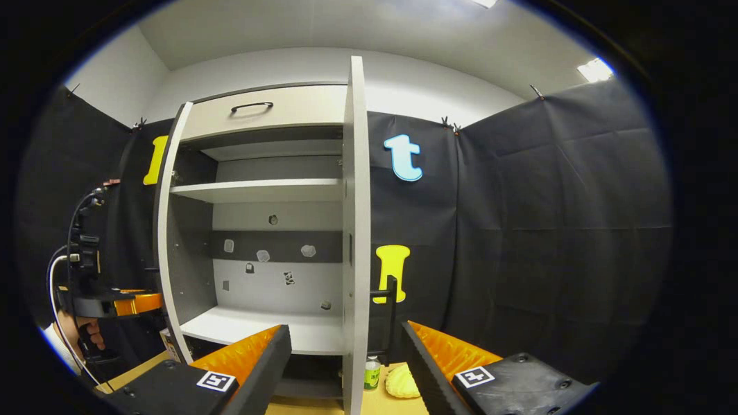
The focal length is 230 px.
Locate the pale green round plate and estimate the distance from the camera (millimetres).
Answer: I can't see the pale green round plate here.
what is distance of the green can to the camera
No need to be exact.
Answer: As far as I can tell, the green can is 546 millimeters from the camera.
